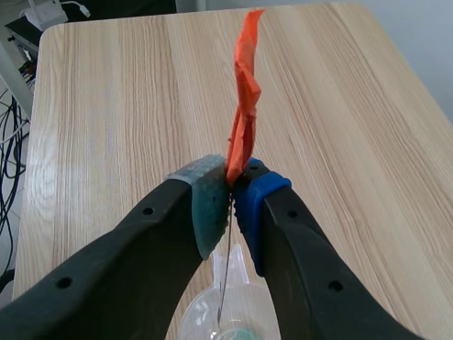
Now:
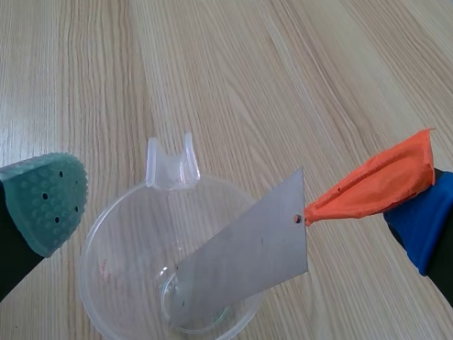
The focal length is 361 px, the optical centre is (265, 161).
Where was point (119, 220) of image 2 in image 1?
[197, 312]
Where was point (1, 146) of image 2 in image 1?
[89, 230]
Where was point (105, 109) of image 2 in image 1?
hidden
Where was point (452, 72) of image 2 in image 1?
[431, 172]
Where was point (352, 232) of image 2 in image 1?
hidden
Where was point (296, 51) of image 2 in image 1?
[310, 150]
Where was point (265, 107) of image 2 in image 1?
hidden
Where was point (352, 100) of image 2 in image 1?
[352, 196]
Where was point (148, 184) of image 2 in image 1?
[216, 289]
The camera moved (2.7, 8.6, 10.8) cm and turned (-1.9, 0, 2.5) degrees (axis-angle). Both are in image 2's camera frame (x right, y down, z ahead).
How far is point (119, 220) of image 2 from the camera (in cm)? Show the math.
In image 1: (197, 312)
Lens distortion: small
Without the rotation = (197, 312) rotated by (1.9, 0, -2.5) degrees = (204, 301)
Shift in x = 204 - 119 = 85 px
Pixels from centre = 204 - 265 = -61 px
Depth = (focal length · move right - pixels from centre · move ahead) / shift = (361 · 2.7 - (-61) · 10.8) / 85 = (974.7 - (-658.8)) / 85 = 1633.5 / 85 = 19.2 cm
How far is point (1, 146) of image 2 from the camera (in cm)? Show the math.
In image 1: (89, 230)
Lens distortion: too large to triangulate
Depth by eye ≈ 30.1 cm
